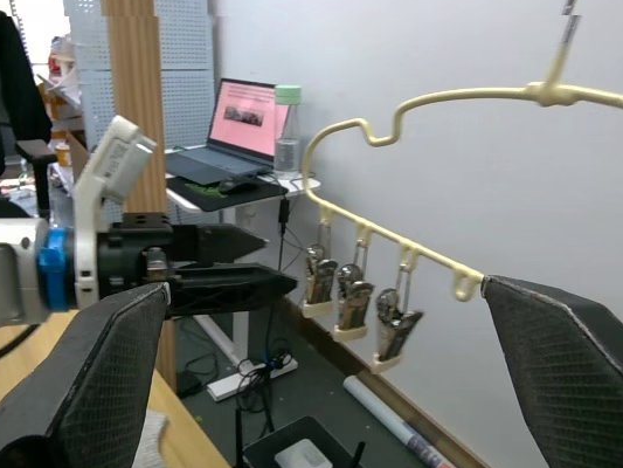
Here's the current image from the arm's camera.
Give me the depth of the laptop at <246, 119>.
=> 1.406 metres
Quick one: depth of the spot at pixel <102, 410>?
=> 0.067 metres
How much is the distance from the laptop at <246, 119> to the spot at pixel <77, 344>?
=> 1.396 metres
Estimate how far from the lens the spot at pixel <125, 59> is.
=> 0.451 metres
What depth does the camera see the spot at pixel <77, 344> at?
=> 0.069 metres
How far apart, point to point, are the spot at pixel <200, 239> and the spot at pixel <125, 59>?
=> 0.275 metres
